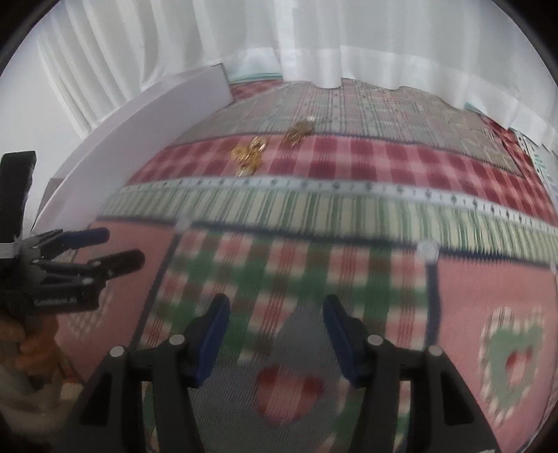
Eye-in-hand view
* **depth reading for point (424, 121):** 25 cm
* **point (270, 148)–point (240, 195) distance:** 8 cm
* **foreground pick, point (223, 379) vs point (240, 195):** Point (223, 379)
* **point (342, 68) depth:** 35 cm
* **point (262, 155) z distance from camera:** 26 cm
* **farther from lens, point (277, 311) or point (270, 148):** Point (270, 148)
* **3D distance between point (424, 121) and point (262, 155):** 28 cm
